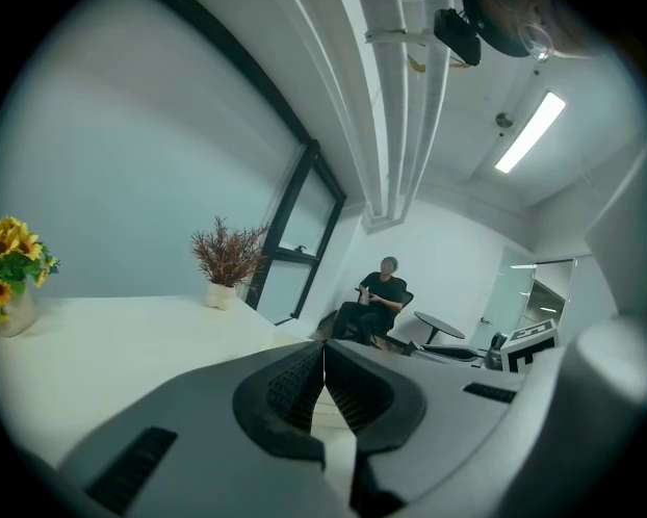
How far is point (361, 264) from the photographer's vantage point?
2.70 m

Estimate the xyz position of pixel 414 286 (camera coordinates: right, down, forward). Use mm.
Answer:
(1493, 450, 2349)

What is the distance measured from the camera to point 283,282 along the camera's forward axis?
1.50m

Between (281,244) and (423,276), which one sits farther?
(423,276)

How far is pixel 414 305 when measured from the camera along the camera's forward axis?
2316mm

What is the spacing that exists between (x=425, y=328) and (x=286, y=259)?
2466 mm

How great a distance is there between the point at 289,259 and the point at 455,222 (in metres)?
2.74

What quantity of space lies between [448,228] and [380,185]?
5.158ft

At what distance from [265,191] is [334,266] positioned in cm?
116.5

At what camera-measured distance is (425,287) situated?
89.86 inches

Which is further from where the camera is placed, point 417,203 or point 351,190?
point 417,203

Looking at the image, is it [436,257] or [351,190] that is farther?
[436,257]

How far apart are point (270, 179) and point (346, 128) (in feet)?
1.94

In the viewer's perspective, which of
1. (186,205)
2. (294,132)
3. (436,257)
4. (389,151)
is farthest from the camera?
(436,257)

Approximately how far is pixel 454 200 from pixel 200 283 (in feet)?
11.57

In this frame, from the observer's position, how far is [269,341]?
0.27 meters

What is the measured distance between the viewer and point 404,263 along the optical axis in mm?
2445

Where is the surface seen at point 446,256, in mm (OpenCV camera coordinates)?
(2026, -49, 2203)

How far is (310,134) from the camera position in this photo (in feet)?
3.15

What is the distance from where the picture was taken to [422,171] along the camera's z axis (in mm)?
1141

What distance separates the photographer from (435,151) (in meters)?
1.85

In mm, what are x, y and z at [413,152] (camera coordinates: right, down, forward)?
(1379, -1649, 1963)

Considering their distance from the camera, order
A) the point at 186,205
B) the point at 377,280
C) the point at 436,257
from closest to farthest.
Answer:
the point at 186,205 → the point at 377,280 → the point at 436,257
